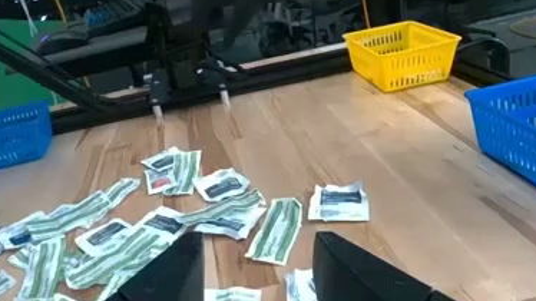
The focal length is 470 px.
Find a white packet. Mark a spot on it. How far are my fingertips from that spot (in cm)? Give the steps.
Where the fingertips would meet: pixel (263, 250), depth: about 10.9 cm
White packet: pixel (337, 199), depth: about 41.3 cm
Forward = object depth - fingertip depth = 41.3 - 10.9 = 30.4 cm
Right of the fingertips: about 9.5 cm
Down from the fingertips: about 0.7 cm
Total distance = sqrt(forward^2 + right^2 + down^2) = sqrt(30.4^2 + 9.5^2 + 0.7^2) = 31.9 cm
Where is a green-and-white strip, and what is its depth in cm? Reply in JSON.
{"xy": [274, 241], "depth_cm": 37.7}
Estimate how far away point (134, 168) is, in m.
0.560
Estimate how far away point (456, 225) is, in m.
0.350
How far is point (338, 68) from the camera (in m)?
0.741
